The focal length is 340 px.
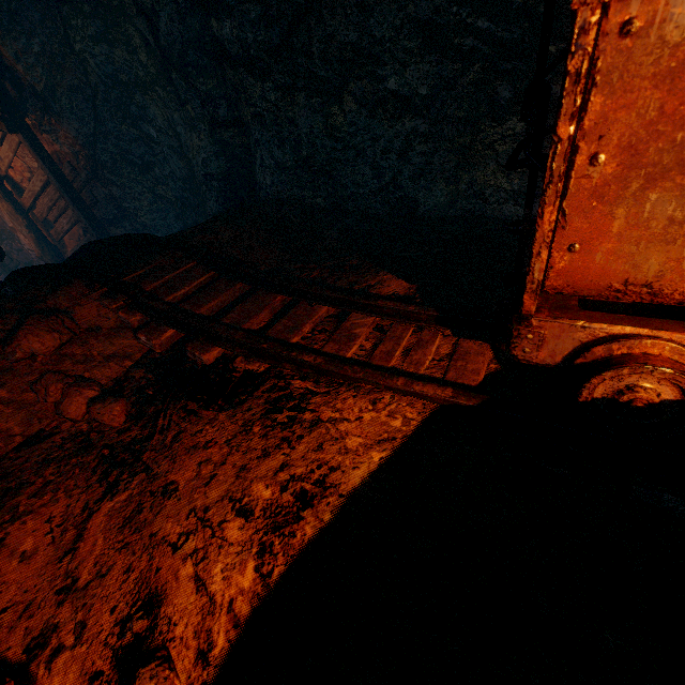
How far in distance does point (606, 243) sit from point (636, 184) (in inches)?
5.7

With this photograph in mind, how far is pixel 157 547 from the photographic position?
1288 millimetres

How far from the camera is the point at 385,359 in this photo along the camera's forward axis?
2051 mm

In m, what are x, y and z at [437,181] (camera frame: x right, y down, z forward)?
(1.09, -1.85, 3.93)

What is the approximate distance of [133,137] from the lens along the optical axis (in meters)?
5.62

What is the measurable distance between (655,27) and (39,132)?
8622mm

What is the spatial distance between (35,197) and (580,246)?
32.4 ft

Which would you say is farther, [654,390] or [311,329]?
[311,329]

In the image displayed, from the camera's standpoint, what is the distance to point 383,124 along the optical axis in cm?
378

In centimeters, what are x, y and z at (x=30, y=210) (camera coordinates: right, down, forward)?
(-703, -298, 772)

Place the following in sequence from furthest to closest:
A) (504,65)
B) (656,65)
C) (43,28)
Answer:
(43,28) → (504,65) → (656,65)

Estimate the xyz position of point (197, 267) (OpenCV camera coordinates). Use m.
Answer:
(-1.28, -0.67, 3.03)

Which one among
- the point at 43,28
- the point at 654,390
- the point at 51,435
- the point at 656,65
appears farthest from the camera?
the point at 43,28

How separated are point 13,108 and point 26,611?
7.79 meters

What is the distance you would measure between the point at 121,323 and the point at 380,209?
121 inches

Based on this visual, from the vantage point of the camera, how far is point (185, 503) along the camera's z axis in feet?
4.58

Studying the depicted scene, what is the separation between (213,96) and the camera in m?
4.18

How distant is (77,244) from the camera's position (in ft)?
24.6

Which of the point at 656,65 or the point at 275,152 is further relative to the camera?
the point at 275,152

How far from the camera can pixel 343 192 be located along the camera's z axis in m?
4.18

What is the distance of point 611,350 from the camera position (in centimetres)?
124

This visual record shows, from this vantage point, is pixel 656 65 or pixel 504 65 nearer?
pixel 656 65

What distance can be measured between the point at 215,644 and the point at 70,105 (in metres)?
7.69
